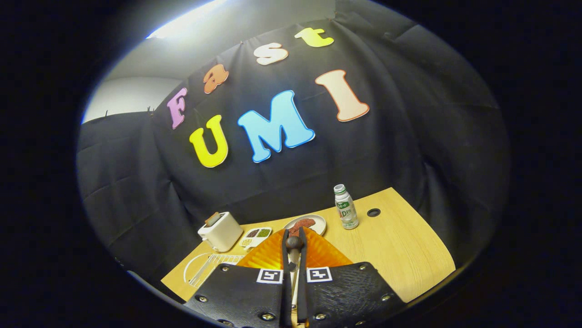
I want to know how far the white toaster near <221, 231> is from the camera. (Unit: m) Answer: 0.596 m
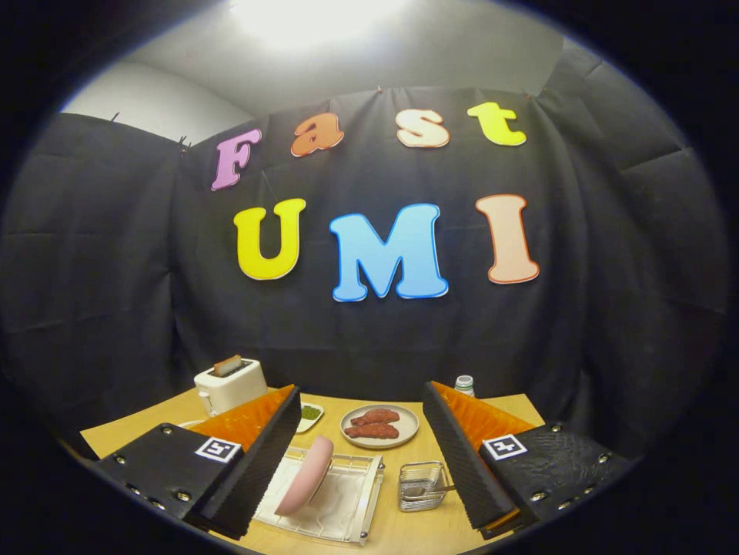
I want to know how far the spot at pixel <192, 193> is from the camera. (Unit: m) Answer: 0.930 m
